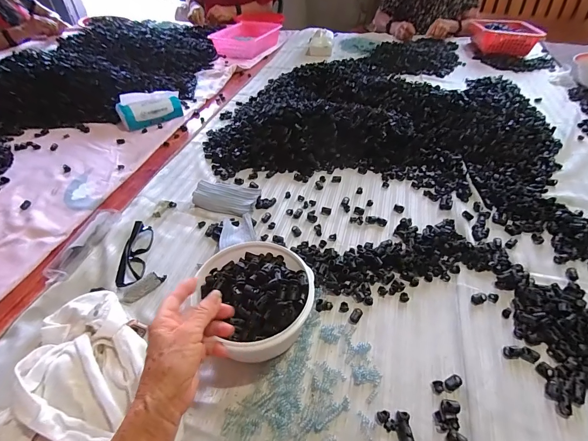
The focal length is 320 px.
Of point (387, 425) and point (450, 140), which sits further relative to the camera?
point (450, 140)

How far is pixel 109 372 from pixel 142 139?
26.05 inches

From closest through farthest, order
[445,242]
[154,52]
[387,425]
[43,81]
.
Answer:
1. [387,425]
2. [445,242]
3. [43,81]
4. [154,52]

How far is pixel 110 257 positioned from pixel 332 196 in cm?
42.7

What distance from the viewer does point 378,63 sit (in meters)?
1.171

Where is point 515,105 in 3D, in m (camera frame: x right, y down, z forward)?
(0.545, -0.283, 0.785)

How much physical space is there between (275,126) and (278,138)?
3.2 cm

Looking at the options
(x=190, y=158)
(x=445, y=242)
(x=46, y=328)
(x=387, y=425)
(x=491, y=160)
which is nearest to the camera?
(x=387, y=425)

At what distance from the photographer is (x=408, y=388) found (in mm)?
403

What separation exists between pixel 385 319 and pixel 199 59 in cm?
120.9

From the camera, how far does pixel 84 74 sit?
3.348 feet

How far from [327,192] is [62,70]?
991mm

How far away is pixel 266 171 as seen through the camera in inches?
28.86

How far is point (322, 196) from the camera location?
665mm

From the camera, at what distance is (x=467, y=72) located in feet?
3.616

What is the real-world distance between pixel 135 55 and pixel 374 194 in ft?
3.303

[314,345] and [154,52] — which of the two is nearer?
[314,345]

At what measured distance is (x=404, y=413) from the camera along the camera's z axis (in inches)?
14.79

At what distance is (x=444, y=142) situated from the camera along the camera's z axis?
29.24 inches

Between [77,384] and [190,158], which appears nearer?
[77,384]

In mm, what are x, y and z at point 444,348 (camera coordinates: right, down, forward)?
(204, 174, 435)

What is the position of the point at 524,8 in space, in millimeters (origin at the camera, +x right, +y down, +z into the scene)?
(1365, -1256, 1898)

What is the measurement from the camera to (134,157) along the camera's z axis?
2.676 ft
